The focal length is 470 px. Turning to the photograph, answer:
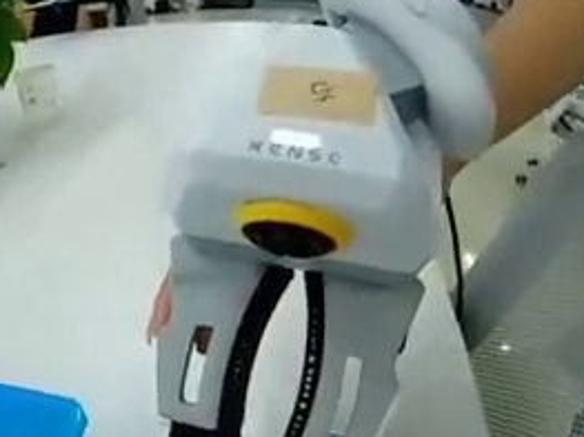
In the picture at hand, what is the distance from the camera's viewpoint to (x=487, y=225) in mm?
2070

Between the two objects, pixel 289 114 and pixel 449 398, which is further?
pixel 449 398

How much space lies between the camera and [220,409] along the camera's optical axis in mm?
144

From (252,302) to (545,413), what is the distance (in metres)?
0.232

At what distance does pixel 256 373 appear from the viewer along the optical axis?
0.269m

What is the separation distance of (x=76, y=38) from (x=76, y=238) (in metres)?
1.303

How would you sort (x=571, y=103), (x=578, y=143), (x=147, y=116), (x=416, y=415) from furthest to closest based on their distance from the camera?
(x=571, y=103), (x=147, y=116), (x=578, y=143), (x=416, y=415)

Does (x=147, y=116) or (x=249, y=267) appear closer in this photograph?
(x=249, y=267)

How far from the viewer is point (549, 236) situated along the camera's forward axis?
0.965 ft

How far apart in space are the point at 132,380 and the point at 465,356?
0.713ft

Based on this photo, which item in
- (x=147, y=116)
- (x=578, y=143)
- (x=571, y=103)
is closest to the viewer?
(x=578, y=143)

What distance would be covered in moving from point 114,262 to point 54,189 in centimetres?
16.5

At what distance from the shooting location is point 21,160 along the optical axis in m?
0.522

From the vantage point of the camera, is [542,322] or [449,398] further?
[542,322]

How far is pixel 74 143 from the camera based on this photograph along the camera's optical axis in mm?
569

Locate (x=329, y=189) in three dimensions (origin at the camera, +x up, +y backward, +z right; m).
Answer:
(0.006, -0.099, 0.008)

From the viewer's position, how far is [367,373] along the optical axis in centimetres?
14.4

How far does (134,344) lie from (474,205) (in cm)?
221.0

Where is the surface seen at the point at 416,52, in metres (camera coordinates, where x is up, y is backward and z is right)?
(0.042, -0.108, 0.031)

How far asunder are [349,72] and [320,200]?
0.108 feet

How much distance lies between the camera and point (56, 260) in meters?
0.351

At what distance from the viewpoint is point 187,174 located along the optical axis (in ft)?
0.344

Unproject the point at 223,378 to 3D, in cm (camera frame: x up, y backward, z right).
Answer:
(-5.3, -14.7, -2.2)
